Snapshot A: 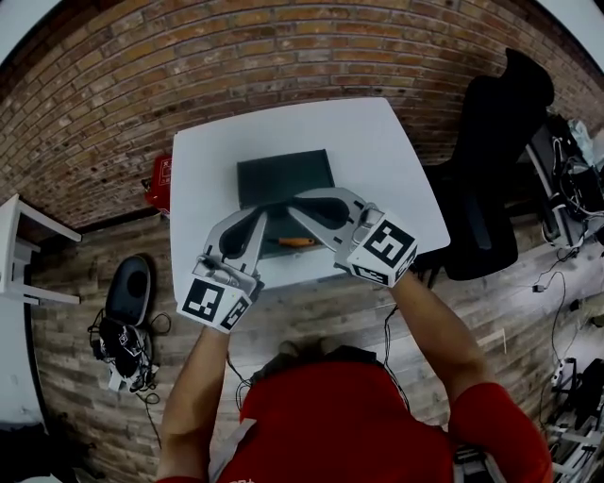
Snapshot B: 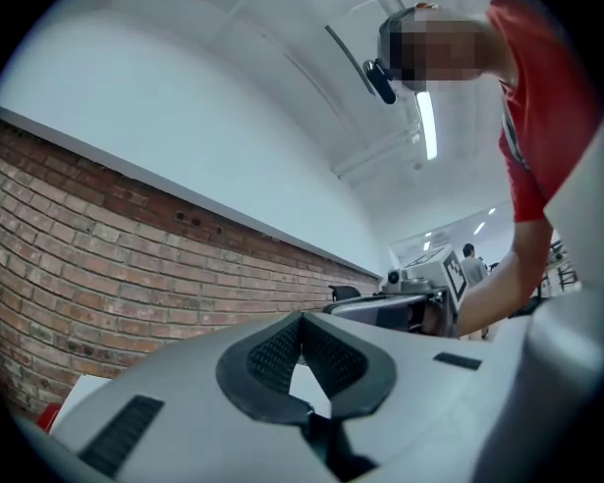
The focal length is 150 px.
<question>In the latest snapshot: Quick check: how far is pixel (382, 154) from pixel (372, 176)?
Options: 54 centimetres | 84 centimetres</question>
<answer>84 centimetres</answer>
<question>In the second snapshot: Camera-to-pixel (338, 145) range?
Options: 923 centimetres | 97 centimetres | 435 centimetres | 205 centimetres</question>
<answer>205 centimetres</answer>
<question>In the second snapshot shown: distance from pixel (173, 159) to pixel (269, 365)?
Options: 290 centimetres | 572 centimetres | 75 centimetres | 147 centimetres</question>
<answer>75 centimetres</answer>
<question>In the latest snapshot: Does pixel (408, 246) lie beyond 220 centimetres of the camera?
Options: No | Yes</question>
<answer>Yes</answer>
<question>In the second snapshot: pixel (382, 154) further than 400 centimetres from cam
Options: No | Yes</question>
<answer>No</answer>
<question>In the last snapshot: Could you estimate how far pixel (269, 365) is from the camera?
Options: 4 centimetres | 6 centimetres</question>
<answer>6 centimetres</answer>
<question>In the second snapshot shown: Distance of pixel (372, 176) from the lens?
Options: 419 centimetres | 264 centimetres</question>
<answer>264 centimetres</answer>
